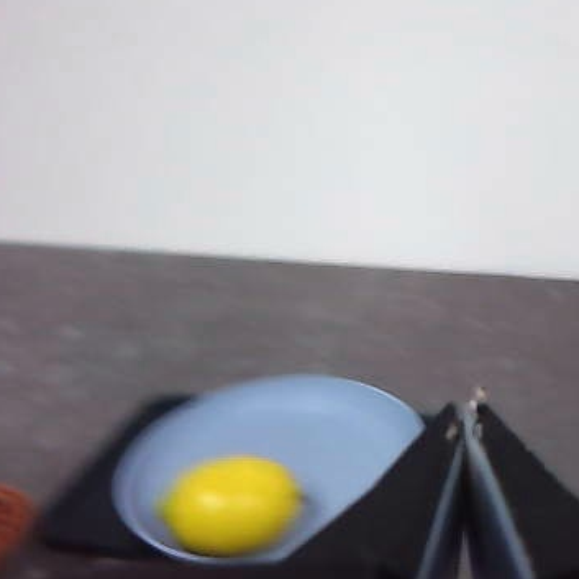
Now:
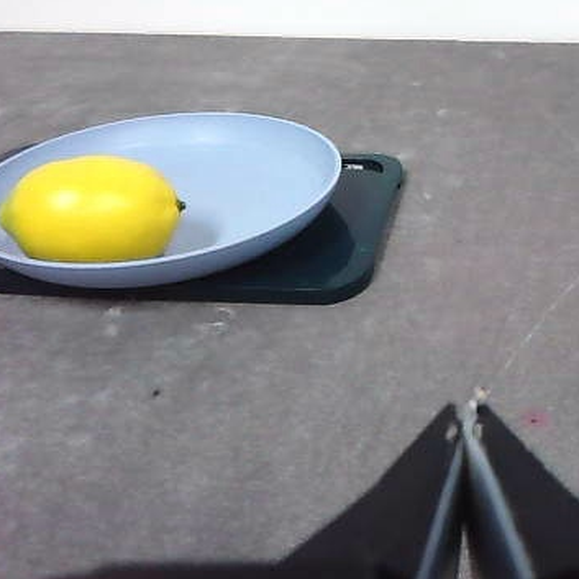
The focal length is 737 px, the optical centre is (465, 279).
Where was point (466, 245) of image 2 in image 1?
hidden
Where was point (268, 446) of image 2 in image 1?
out of view
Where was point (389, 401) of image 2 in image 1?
out of view
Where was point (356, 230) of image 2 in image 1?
hidden
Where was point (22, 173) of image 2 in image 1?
[166, 442]
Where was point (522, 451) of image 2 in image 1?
on the gripper
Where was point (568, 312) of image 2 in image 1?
out of view
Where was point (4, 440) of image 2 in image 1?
out of view
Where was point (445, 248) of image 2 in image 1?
hidden
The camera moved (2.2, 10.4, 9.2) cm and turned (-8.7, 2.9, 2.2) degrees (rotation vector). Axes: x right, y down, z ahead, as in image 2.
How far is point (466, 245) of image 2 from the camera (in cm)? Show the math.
Match in image 1: hidden, so can't triangulate
Depth ~ 41.1 cm
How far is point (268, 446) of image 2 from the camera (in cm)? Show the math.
Match in image 1: out of view, so can't triangulate
Depth ~ 28.6 cm
